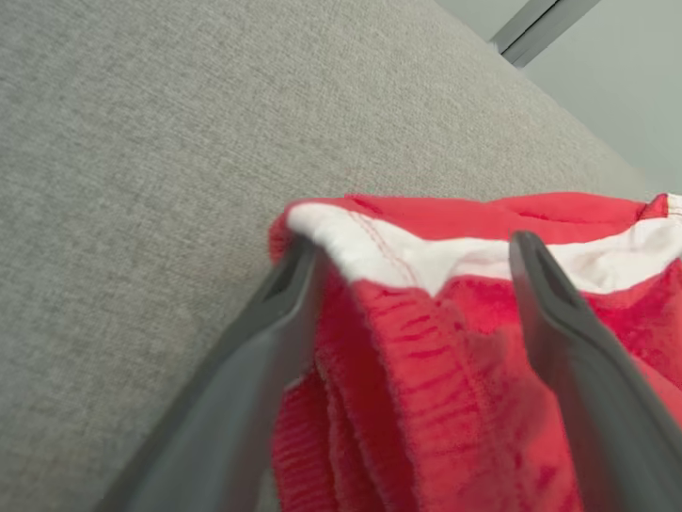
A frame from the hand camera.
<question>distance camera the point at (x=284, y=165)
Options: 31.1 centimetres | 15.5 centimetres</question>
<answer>15.5 centimetres</answer>
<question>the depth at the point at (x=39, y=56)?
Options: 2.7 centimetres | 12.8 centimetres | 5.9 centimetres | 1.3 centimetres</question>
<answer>12.8 centimetres</answer>
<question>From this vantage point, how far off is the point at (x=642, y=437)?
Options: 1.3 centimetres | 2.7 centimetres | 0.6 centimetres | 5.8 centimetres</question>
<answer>5.8 centimetres</answer>
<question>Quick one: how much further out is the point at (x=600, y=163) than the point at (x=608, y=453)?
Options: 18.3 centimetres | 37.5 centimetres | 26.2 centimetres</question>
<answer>26.2 centimetres</answer>
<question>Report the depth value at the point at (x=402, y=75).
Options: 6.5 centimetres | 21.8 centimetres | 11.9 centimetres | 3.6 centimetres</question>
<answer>21.8 centimetres</answer>
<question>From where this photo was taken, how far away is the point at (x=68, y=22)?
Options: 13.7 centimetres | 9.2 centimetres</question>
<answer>13.7 centimetres</answer>
